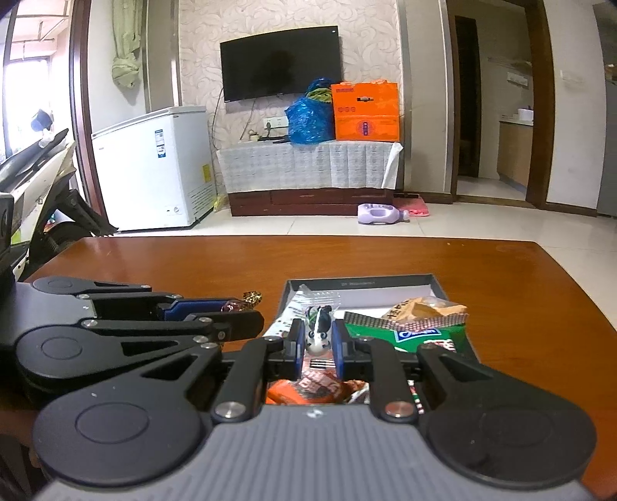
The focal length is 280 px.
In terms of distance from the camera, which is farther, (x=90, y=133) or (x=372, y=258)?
(x=90, y=133)

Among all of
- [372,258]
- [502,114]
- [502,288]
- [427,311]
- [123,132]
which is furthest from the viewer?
[502,114]

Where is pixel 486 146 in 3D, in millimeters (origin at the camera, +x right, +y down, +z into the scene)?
(2157, -1359, 2906)

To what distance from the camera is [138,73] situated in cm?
193.8

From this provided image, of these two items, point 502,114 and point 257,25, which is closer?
point 257,25

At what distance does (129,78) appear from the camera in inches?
72.19

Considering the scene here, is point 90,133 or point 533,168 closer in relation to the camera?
point 90,133

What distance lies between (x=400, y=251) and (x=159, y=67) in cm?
277.0

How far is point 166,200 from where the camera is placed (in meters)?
1.83

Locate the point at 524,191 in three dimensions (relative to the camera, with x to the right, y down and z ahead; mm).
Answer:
(2260, -689, 2391)

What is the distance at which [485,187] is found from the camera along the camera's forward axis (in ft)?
8.40

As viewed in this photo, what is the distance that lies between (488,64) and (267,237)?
3.68m

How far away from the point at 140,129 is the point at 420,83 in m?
2.04

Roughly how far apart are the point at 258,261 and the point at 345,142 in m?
1.43

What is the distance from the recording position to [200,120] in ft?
6.29

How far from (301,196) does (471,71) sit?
8.962ft

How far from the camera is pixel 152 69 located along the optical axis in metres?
1.95

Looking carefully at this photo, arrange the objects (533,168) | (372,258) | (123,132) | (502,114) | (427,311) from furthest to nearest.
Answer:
(502,114), (533,168), (123,132), (372,258), (427,311)

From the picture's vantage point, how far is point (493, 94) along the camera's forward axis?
256.8cm

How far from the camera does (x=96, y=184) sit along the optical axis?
186.6 centimetres

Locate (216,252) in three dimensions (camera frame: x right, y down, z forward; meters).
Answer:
(-0.176, -0.006, 0.507)

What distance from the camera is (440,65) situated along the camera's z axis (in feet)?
5.34

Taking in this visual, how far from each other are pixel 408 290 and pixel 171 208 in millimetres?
1940
